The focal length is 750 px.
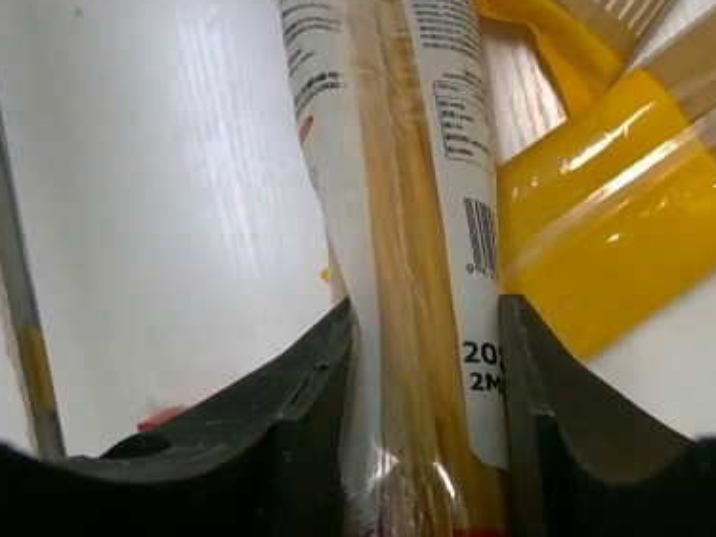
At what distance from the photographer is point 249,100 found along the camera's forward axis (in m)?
0.327

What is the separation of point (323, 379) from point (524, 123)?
0.726 feet

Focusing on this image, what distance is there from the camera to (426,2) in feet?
0.587

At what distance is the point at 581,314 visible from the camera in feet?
0.903

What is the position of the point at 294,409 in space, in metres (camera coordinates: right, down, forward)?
(-0.007, 0.016, 0.089)

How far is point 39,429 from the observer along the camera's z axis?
362 mm

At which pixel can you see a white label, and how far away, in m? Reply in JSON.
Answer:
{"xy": [457, 104], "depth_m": 0.164}

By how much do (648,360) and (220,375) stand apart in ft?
0.592

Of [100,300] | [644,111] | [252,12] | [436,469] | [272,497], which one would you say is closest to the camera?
[272,497]

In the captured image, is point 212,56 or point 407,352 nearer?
point 407,352

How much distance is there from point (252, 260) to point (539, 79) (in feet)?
0.469

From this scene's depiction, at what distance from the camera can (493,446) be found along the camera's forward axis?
12.4cm

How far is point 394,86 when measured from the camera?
0.537 feet

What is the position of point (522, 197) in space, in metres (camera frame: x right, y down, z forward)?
(0.061, -0.026, 0.272)

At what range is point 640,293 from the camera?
10.68 inches

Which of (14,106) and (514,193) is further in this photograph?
(14,106)

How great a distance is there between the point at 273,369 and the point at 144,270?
0.834ft

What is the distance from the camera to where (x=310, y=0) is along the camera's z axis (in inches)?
6.88
